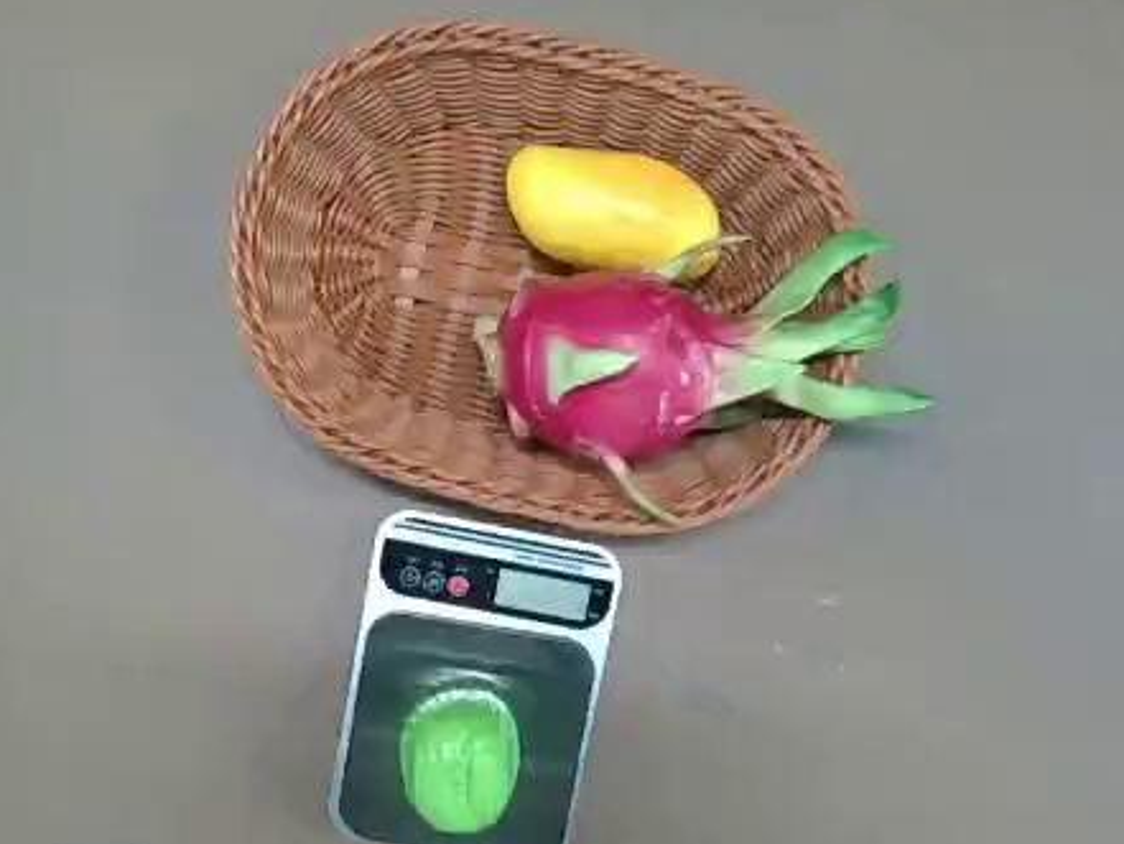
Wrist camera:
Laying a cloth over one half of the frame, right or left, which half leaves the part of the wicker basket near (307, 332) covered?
left
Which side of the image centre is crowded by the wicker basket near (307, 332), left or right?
left
